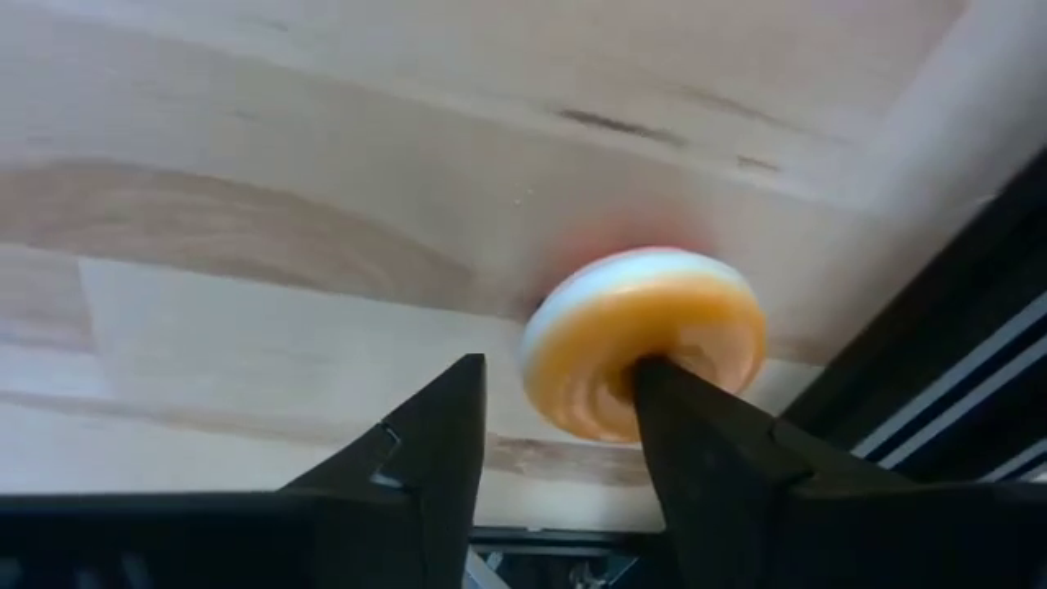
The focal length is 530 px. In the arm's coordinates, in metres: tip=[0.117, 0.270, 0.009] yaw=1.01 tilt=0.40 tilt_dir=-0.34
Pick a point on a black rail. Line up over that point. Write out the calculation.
Black rail: at (966, 328)
Where the gripper would land: (572, 381)
Offset right in the image: about 0.098 m
Offset up in the image: about -0.004 m
Image right, in the arm's axes = (cos(yaw), sin(yaw)) = (cos(1.01), sin(1.01)) = (0.532, 0.847)
Image up, in the arm's axes = (-sin(yaw), cos(yaw)) = (-0.847, 0.532)
Move = offset right * image right + offset up * image up = 0.098 * (0.532, 0.847) + (-0.004) * (-0.847, 0.532) = (0.056, 0.081) m
New position = tip + move = (0.117, 0.270) + (0.056, 0.081) = (0.173, 0.351) m
Length of the move = sqrt(0.056^2 + 0.081^2) = 0.098 m
Lined up to begin with (within 0.02 m)? 0.098 >= 0.02, so no
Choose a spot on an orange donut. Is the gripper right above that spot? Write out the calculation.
Orange donut: at (656, 334)
Where the gripper would land: (572, 381)
Offset right in the image: about 0.015 m
Offset up in the image: about 0.013 m
Image right, in the arm's axes = (cos(yaw), sin(yaw)) = (cos(1.01), sin(1.01)) = (0.532, 0.847)
Image up, in the arm's axes = (-sin(yaw), cos(yaw)) = (-0.847, 0.532)
Move = offset right * image right + offset up * image up = 0.015 * (0.532, 0.847) + 0.013 * (-0.847, 0.532) = (-0.003, 0.020) m
New position = tip + move = (0.117, 0.270) + (-0.003, 0.020) = (0.114, 0.290) m
Length of the move = sqrt((-0.003)^2 + 0.020^2) = 0.02022 m
Lined up (within 0.02 m)? 0.02022 >= 0.02, so no
